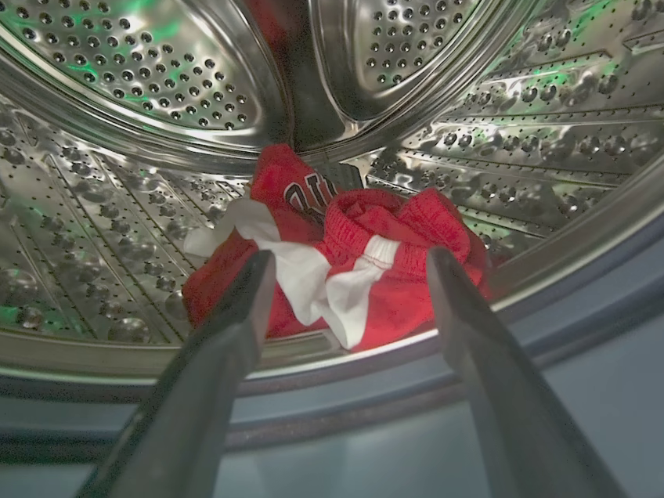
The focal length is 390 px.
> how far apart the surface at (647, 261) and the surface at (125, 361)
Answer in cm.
22.0 centimetres.
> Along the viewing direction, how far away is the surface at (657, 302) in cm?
12.9 centimetres.
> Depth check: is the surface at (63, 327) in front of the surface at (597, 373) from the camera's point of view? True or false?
False.
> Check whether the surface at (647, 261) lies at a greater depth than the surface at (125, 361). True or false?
False.
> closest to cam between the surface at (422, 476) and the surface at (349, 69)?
The surface at (422, 476).
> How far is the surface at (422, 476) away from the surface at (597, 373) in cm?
7.8 centimetres.
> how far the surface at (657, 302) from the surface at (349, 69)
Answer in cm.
34.7 centimetres.
